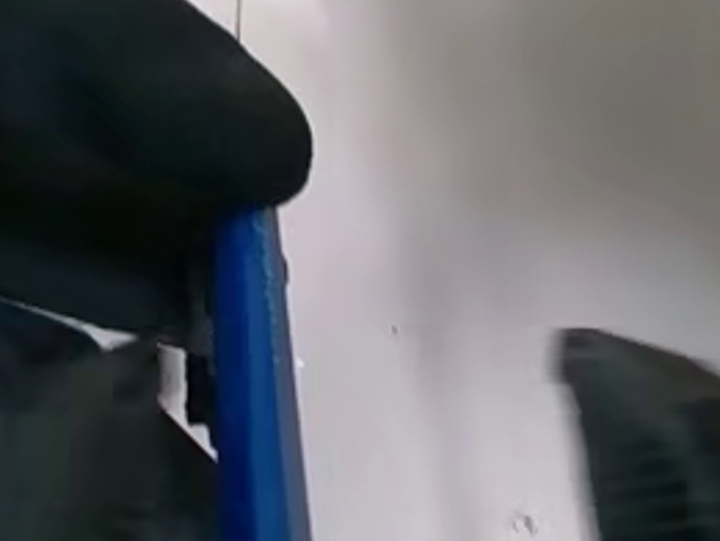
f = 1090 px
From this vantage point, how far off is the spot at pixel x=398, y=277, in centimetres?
Looks like 18.9 cm.
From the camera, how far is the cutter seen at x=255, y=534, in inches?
It's 3.6 in away.
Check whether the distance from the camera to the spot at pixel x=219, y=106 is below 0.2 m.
yes
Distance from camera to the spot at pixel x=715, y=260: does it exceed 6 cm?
yes
